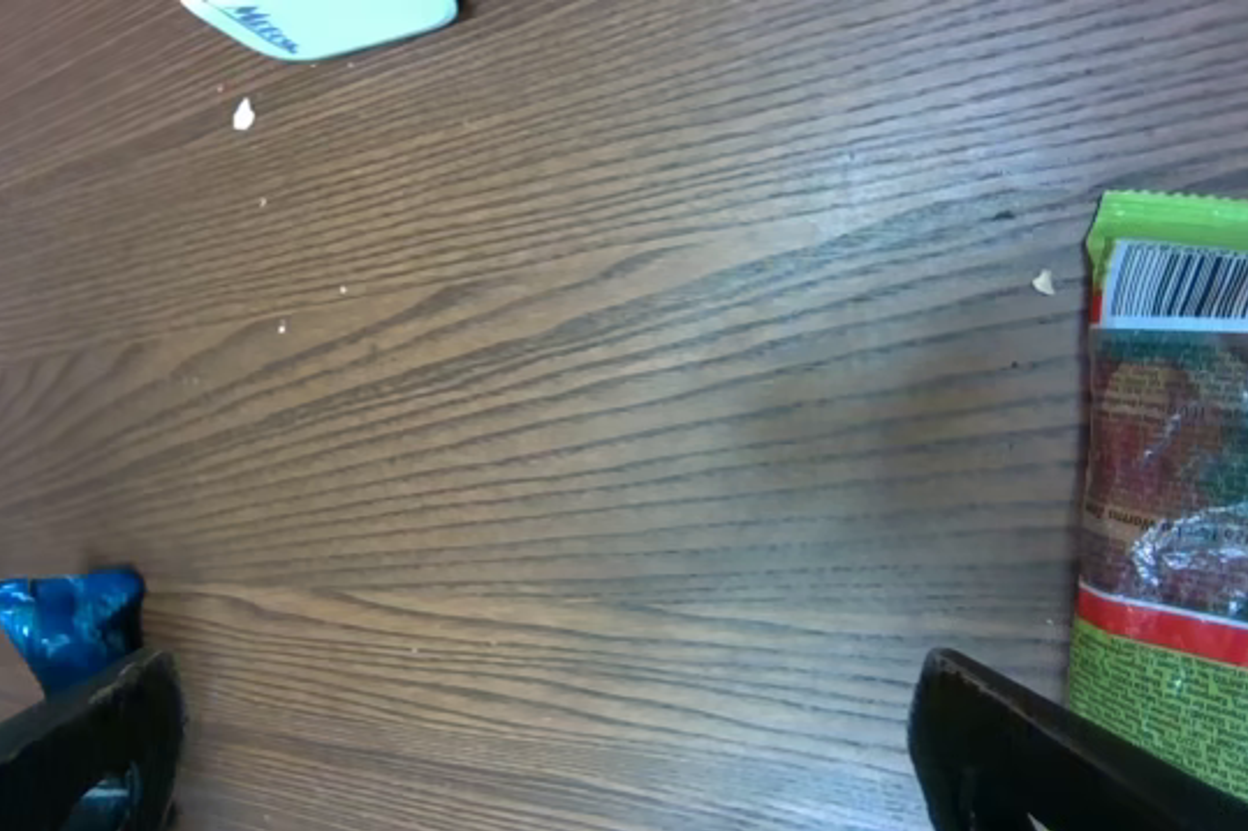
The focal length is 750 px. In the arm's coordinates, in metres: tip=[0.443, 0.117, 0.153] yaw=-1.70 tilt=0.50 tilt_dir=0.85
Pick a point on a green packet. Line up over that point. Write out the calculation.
Green packet: pixel (1182, 635)
Going straight down, the gripper lands at: (754, 453)
Gap right in the image ≈ 0.106 m
Gap up in the image ≈ -0.030 m
Image right, in the arm's axes = (cos(yaw), sin(yaw)) = (cos(-1.70), sin(-1.70)) = (-0.129, -0.992)
Image up, in the arm's axes = (-sin(yaw), cos(yaw)) = (0.992, -0.129)
Move = gap right × image right + gap up × image up = 0.106 × (-0.129, -0.992) + (-0.030) × (0.992, -0.129) = (-0.043, -0.101) m
Target = tip + move = (0.443, 0.117) + (-0.043, -0.101) = (0.400, 0.016) m
Length of the move = √((-0.043)² + (-0.101)²) = 0.110 m
Lined up already (within 0.02 m)? 0.110 ≥ 0.02, so no
